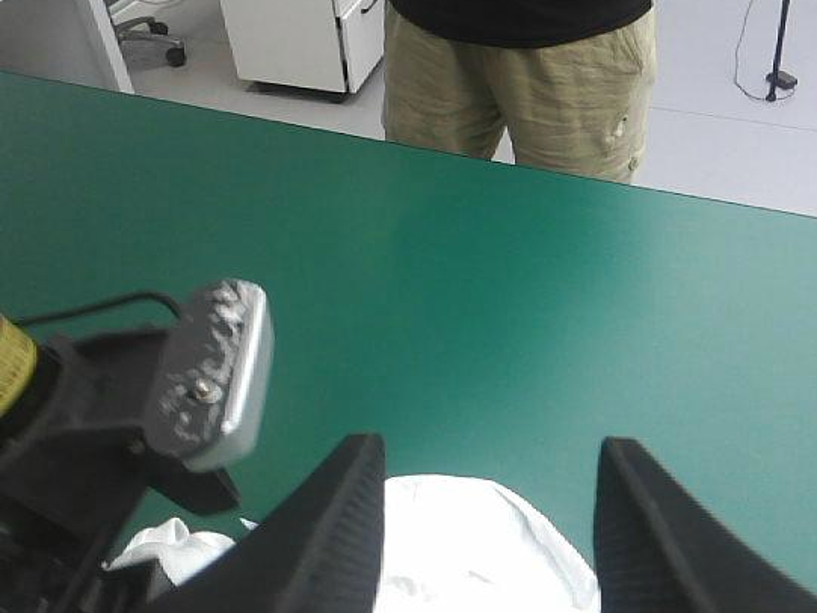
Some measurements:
Relative to my fingertips, how far to the side is the T-shirt seen at (470, 585) (centimeters)? Positive means right. -0.9
Quick check: fingertips to the T-shirt seen at (470, 585), along the approach axis, how far (centimeters)? 26.0
What's the image-vertical offset of the T-shirt seen at (470, 585) from the gripper's line in the wrist camera (centimeters)? Use signs: + is down. +25.4
